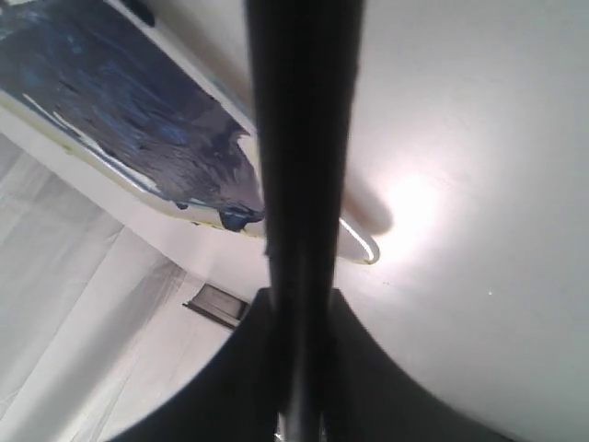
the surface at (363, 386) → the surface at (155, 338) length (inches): 44.0
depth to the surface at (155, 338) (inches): 42.9
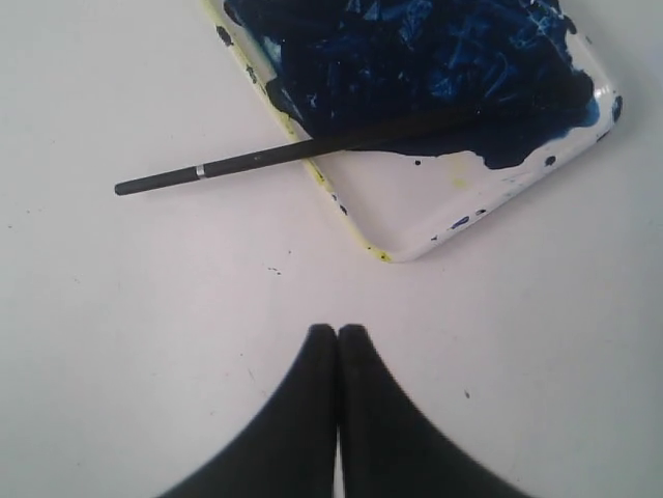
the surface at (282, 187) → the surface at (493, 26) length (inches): 7.0
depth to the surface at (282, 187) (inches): 13.7
